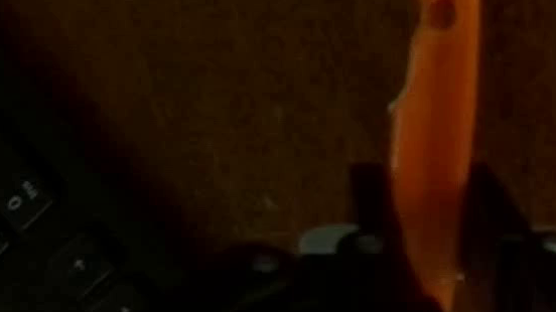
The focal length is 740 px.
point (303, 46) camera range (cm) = 20.5
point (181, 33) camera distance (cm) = 21.3
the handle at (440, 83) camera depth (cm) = 15.4
